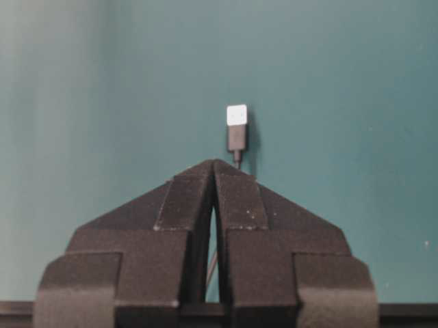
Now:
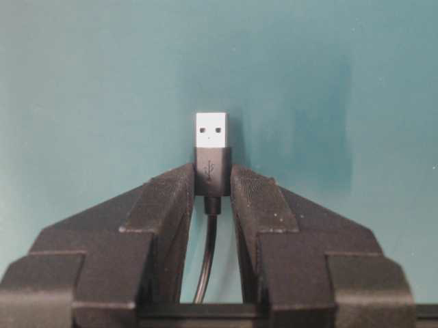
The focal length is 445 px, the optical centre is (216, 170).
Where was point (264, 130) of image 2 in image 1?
[261, 121]
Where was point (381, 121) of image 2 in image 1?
[329, 114]
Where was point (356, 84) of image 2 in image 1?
[312, 94]
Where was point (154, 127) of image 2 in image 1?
[197, 121]
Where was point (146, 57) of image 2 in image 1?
[193, 83]
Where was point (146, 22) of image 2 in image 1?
[193, 65]
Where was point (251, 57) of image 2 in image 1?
[251, 82]
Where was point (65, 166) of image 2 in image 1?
[144, 145]
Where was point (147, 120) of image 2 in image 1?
[193, 117]
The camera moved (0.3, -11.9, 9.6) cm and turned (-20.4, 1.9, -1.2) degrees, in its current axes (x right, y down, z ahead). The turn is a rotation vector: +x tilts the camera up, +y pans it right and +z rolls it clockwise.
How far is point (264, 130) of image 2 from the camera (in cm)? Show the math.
In image 1: (261, 121)
Lens distortion: small
Without the rotation = (261, 121) rotated by (20.4, -1.9, 1.2) degrees = (253, -52)
Shift in y = -52 − 130 = -182 px
Pixels from centre = -52 − 170 = -222 px
Depth = (focal length × move down − pixels from centre × move ahead) / shift = (445 × (-11.9) − (-222) × 9.6) / (-182) = (-5295.5 − (-2131.2)) / (-182) = -3164.3 / (-182) = 17.4 cm
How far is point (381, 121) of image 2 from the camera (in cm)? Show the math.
In image 1: (329, 114)
Lens distortion: small
Without the rotation = (329, 114) rotated by (20.4, -1.9, 1.2) degrees = (329, -58)
Shift in y = -58 − 121 = -179 px
Pixels from centre = -58 − 170 = -228 px
Depth = (focal length × move down − pixels from centre × move ahead) / shift = (445 × (-11.9) − (-228) × 9.6) / (-179) = (-5295.5 − (-2188.8)) / (-179) = -3106.7 / (-179) = 17.4 cm
